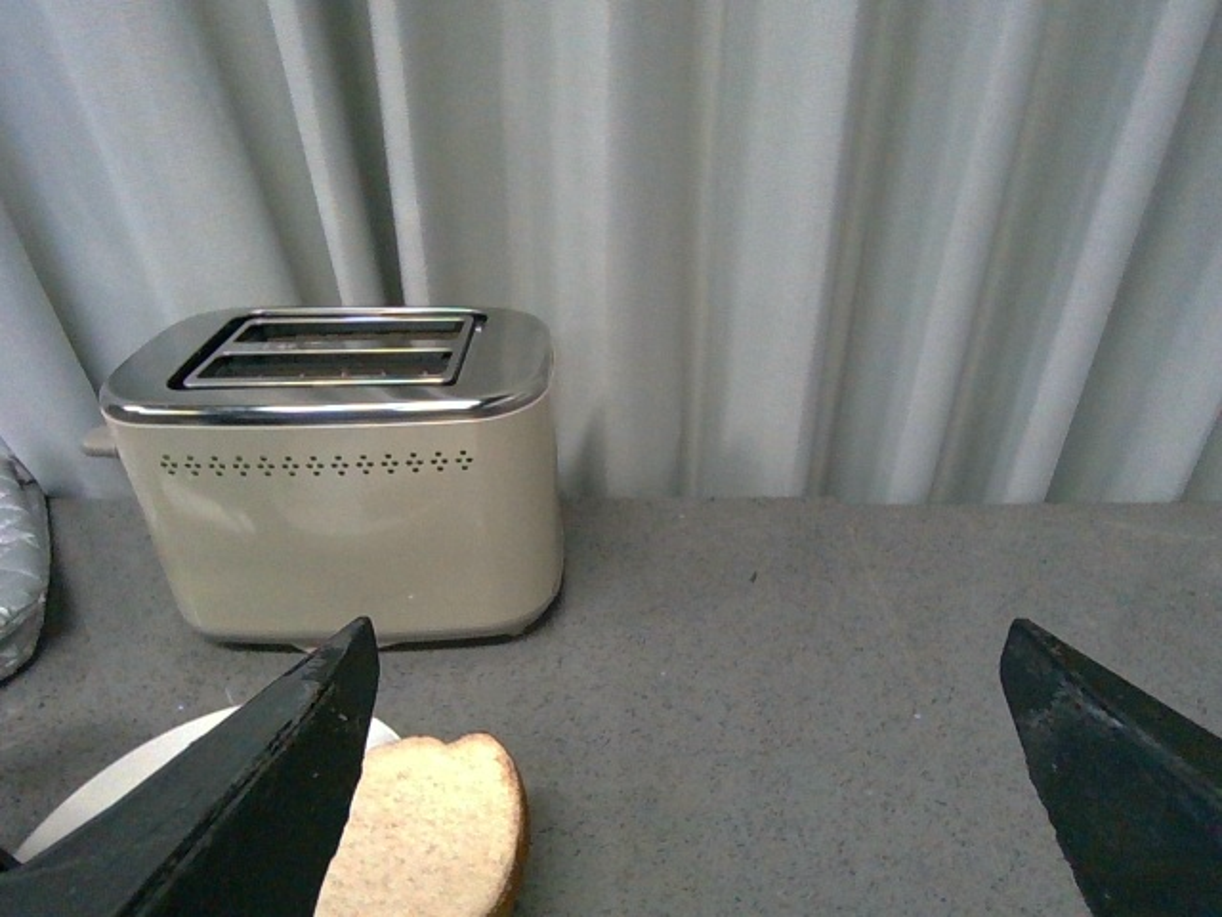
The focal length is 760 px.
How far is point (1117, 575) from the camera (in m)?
0.57
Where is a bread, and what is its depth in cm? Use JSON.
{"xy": [434, 841], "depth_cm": 31.3}
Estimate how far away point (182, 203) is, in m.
0.52
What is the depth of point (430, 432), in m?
0.41
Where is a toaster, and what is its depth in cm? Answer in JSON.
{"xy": [333, 467], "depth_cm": 41.4}
